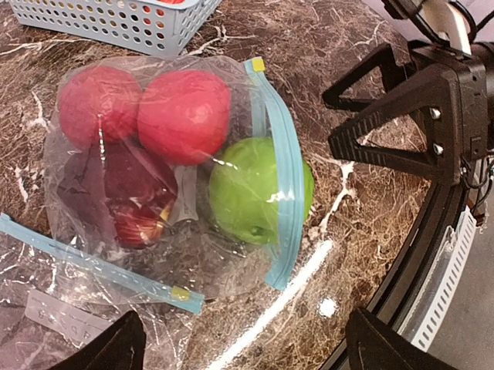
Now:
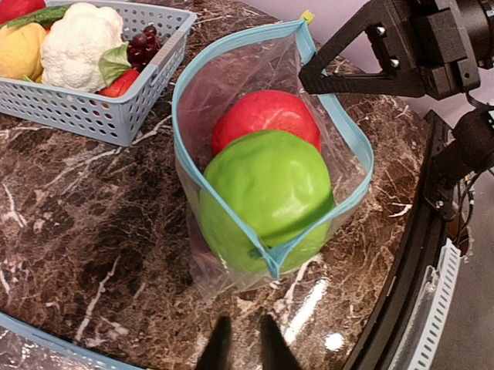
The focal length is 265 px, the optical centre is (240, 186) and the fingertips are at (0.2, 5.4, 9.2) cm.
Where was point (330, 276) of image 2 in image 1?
[362, 212]
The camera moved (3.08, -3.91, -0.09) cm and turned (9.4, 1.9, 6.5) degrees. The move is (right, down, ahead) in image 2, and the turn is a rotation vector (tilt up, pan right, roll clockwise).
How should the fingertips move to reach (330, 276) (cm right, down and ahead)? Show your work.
Same point in image 1: (362, 212)
Lens distortion: too large to triangulate
Depth by eye ~ 25.9 cm
Right of the camera ~ 9.6 cm
Down from the camera ~ 9.6 cm
Offset = (right, down, depth) - fingertips = (9.6, 9.6, 25.9) - (0.2, 5.4, 9.2) = (9.4, 4.2, 16.7) cm
Between the fingers? no
